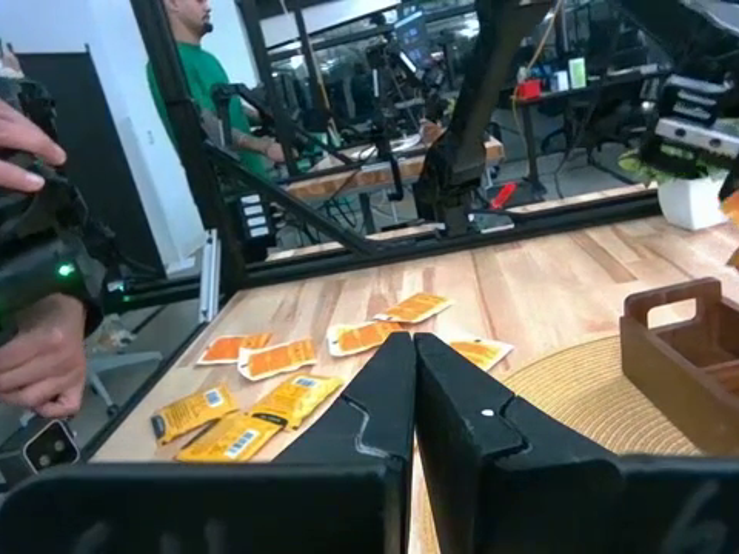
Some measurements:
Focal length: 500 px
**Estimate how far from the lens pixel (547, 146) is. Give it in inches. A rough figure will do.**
roughly 174 in

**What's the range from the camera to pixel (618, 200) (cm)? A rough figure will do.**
roughly 75 cm

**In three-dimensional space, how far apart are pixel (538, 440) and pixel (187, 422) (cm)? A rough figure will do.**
roughly 45 cm

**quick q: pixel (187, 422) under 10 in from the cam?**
no

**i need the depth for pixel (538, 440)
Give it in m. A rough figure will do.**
roughly 0.06 m

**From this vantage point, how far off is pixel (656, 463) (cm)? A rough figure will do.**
roughly 4 cm

